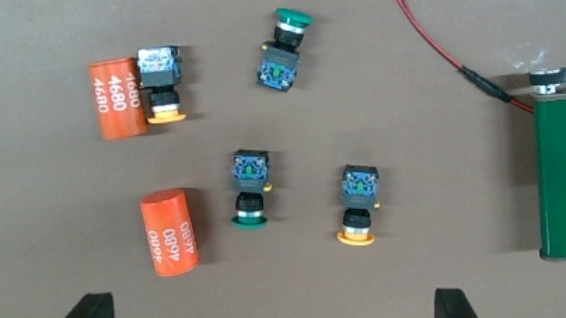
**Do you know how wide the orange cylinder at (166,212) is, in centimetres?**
~5 centimetres

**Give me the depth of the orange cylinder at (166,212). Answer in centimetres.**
~55 centimetres

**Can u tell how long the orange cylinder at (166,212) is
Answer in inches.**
~3 inches

